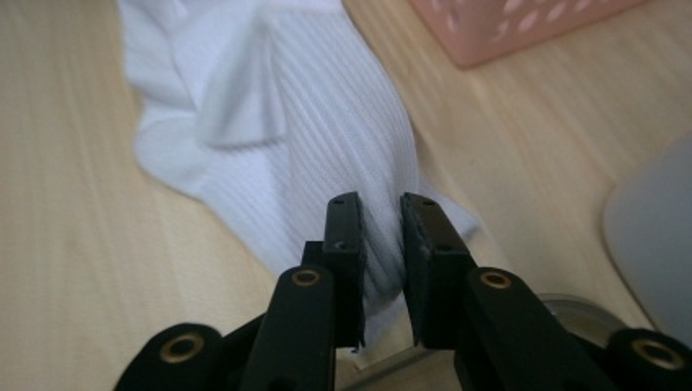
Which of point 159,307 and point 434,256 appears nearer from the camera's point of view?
point 434,256

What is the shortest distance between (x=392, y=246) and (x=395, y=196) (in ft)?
0.07

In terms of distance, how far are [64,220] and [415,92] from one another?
0.555ft

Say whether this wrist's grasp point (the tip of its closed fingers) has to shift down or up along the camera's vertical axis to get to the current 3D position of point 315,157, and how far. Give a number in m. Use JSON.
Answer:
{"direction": "up", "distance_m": 0.019}

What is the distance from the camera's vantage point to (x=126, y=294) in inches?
5.54

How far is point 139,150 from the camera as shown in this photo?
0.16 meters

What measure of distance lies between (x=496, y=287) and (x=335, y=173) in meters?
0.06

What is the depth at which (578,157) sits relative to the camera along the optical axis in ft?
0.51

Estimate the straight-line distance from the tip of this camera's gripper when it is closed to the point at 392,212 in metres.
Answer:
0.01

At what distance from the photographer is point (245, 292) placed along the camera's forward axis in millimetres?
139

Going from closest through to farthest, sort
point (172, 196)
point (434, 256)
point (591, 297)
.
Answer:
point (434, 256) < point (591, 297) < point (172, 196)

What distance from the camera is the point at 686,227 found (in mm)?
106

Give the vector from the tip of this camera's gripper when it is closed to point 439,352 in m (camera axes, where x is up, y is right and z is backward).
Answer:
(-0.047, 0.023, -0.007)

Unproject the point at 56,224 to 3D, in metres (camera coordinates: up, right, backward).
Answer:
(-0.013, -0.126, -0.153)

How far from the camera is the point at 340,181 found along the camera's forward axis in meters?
0.11

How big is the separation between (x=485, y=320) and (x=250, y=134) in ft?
0.41

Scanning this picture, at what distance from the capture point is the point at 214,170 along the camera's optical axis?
0.15 metres

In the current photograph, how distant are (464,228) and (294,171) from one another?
72 millimetres

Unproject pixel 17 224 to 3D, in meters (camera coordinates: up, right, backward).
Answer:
(-0.013, -0.144, -0.154)

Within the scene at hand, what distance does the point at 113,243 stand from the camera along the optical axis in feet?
0.49

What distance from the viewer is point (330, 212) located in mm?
90

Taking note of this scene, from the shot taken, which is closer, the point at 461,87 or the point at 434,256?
the point at 434,256

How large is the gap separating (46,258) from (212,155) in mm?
81

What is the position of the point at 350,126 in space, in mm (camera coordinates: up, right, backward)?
(22, 1, -111)

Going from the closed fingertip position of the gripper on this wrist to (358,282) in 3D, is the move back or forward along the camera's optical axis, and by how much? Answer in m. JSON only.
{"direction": "back", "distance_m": 0.039}

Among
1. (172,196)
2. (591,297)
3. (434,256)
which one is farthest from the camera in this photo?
(172,196)

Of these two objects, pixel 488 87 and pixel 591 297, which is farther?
pixel 488 87
